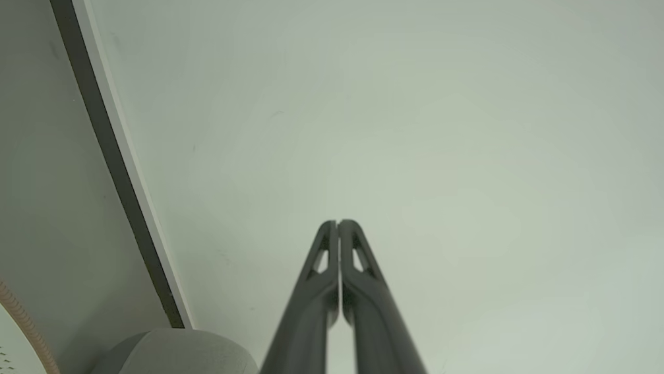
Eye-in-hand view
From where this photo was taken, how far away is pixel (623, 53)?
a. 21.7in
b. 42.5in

a.

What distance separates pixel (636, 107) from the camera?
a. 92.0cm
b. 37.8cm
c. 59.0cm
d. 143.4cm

c.

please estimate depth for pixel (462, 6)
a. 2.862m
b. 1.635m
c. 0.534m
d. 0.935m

c.

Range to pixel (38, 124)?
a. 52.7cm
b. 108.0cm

a.

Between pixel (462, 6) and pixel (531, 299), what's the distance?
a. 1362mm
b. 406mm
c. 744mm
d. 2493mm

c.

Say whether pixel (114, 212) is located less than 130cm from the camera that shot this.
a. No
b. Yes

b.

